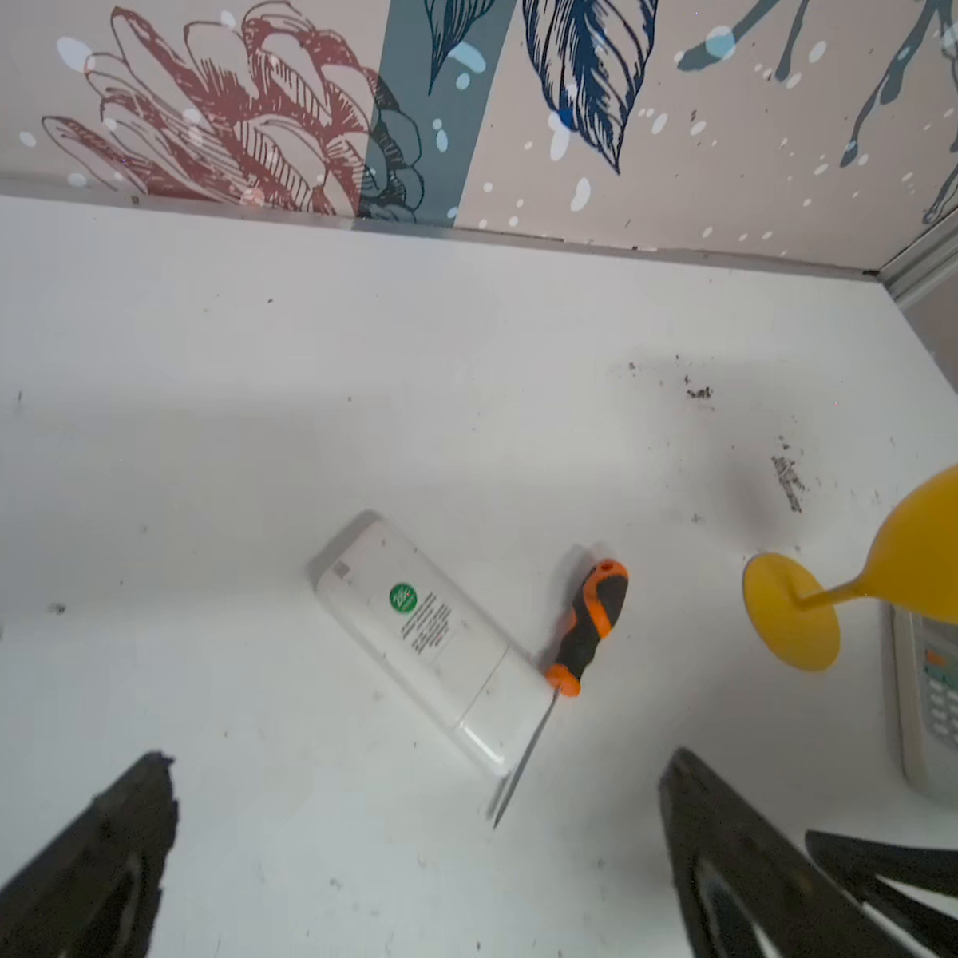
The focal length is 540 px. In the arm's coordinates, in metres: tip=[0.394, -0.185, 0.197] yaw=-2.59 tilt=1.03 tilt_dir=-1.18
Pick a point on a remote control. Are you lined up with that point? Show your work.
Remote control: pixel (421, 631)
Where the gripper would land if lowered straight down: (303, 804)
Error right in the picture: about 0.052 m
Error up in the picture: about 0.070 m
Picture right, in the arm's axes = (cos(yaw), sin(yaw)) = (cos(-2.59), sin(-2.59)) = (-0.852, -0.524)
Picture up, in the arm's axes = (-sin(yaw), cos(yaw)) = (0.524, -0.852)
Move = error right * picture right + error up * picture up = 0.052 * (-0.852, -0.524) + 0.070 * (0.524, -0.852) = (-0.008, -0.087) m
New position = tip + move = (0.394, -0.185) + (-0.008, -0.087) = (0.386, -0.272) m
Distance to move = sqrt((-0.008)^2 + (-0.087)^2) = 0.087 m
Lined up (within 0.02 m)? 0.087 >= 0.02, so no
